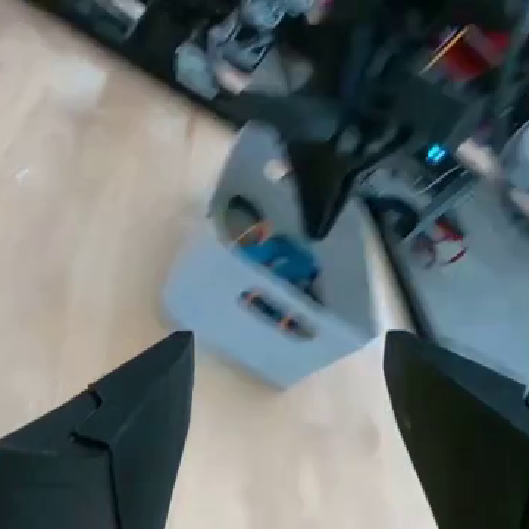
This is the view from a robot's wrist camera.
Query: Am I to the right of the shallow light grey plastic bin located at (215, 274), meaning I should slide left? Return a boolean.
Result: True
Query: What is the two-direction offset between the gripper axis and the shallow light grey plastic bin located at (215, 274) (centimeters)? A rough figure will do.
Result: left: 3; down: 5
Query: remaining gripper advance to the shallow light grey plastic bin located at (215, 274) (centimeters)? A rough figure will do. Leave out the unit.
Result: 17
